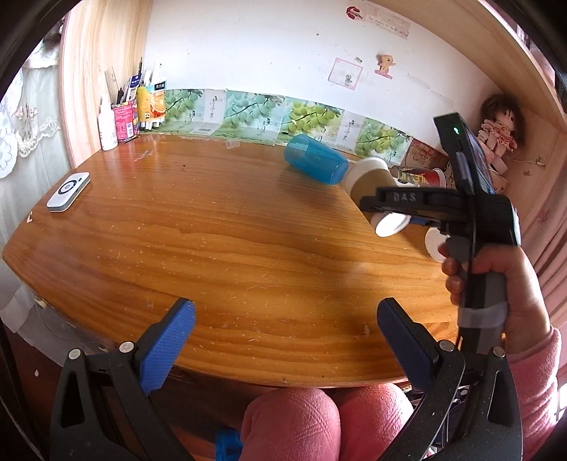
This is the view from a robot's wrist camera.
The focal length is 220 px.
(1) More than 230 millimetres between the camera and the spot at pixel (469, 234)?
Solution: no
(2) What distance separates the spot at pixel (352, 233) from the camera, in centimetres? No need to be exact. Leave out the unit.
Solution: 29
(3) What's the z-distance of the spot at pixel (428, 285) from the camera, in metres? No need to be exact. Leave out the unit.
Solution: 0.25
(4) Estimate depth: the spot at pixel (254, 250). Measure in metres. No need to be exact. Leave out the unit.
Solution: 0.24
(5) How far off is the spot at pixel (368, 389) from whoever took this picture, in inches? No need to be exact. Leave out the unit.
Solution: 9
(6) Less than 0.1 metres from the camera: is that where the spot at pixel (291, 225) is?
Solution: no
